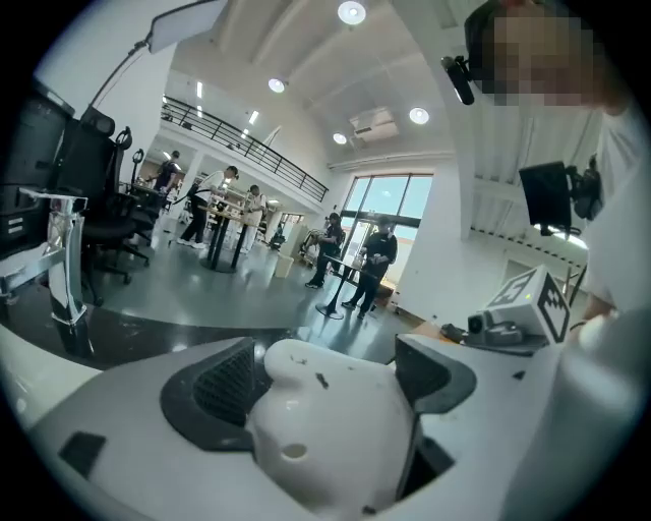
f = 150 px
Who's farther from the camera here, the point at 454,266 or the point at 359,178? The point at 359,178
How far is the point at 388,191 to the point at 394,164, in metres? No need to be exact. 1.1 m
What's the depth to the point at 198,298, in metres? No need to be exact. 1.1 m
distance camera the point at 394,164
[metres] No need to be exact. 5.0 m
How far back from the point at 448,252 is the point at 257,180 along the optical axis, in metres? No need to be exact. 1.8 m
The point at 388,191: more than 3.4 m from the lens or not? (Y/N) Y
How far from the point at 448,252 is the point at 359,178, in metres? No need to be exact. 5.1 m
